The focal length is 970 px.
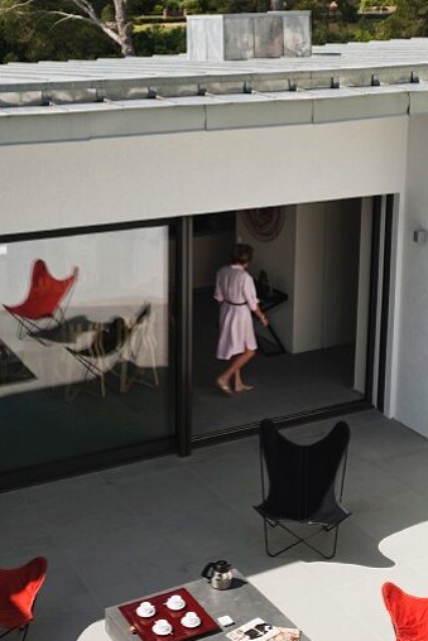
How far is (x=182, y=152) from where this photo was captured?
8.98m

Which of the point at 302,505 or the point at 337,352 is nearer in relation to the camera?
the point at 302,505

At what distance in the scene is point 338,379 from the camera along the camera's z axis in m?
11.9

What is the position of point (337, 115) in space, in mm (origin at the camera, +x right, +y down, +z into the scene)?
(1011, -1673, 7821)

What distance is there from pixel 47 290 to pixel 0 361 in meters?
0.77

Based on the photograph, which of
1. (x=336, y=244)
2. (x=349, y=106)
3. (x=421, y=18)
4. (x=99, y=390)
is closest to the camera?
(x=349, y=106)

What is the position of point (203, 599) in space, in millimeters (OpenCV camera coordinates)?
(-74, 1947, 7158)

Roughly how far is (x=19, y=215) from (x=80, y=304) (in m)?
1.21

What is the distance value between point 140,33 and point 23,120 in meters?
27.7

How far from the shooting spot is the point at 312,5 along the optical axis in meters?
35.0

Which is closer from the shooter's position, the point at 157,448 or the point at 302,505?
the point at 302,505

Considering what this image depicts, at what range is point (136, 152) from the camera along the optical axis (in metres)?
8.77

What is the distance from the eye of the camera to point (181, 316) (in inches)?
377

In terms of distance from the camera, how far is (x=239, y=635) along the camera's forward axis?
22.2ft

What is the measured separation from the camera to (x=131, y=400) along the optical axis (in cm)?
985

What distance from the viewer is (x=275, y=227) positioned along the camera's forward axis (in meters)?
12.9

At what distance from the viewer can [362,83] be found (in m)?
8.34

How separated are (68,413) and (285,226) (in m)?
4.40

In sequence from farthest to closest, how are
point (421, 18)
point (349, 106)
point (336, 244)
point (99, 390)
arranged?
1. point (421, 18)
2. point (336, 244)
3. point (99, 390)
4. point (349, 106)

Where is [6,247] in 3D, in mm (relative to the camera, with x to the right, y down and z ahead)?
(-1843, -650, 8618)

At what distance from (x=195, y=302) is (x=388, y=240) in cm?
472

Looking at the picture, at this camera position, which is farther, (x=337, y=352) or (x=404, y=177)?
(x=337, y=352)

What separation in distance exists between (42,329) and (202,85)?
2.92 meters
